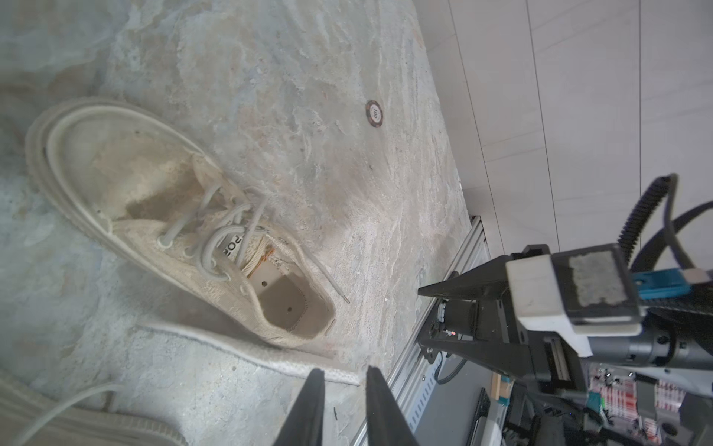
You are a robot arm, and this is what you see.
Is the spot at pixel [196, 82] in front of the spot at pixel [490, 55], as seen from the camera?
yes

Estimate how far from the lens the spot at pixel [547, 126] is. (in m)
0.525

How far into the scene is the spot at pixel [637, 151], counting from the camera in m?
0.470

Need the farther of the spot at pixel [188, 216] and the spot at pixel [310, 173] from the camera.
spot at pixel [310, 173]

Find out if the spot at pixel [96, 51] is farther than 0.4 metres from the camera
no

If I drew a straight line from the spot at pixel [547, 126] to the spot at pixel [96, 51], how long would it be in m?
0.706

